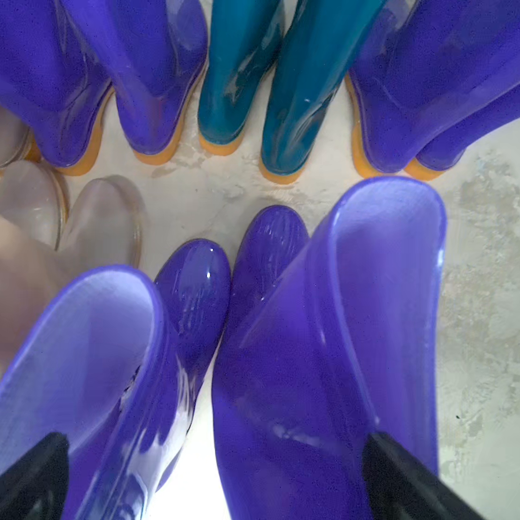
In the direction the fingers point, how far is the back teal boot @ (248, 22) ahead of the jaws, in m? approx. 0.22 meters
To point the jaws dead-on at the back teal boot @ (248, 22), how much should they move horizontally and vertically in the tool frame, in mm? 20 millimeters right, 141 millimeters up
